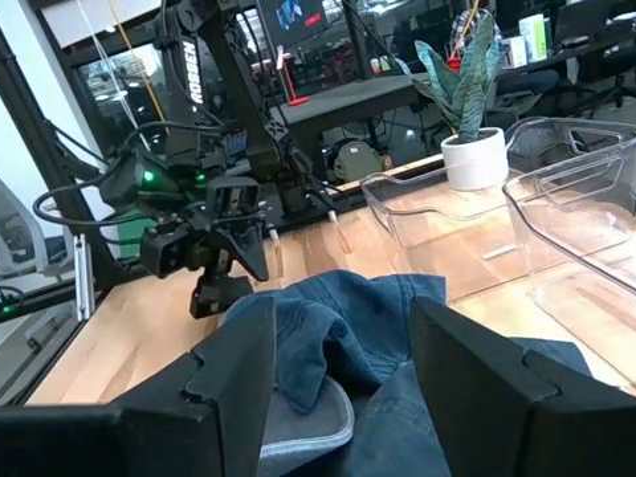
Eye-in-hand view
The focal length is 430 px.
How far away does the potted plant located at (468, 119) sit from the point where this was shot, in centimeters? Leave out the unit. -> 65.7
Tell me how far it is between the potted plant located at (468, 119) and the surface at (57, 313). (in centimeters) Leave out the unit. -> 77.2
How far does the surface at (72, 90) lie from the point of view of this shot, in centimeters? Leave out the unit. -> 303.2
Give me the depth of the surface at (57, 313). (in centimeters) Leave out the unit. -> 76.0
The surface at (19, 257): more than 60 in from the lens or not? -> Yes.
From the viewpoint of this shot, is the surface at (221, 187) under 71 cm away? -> Yes.
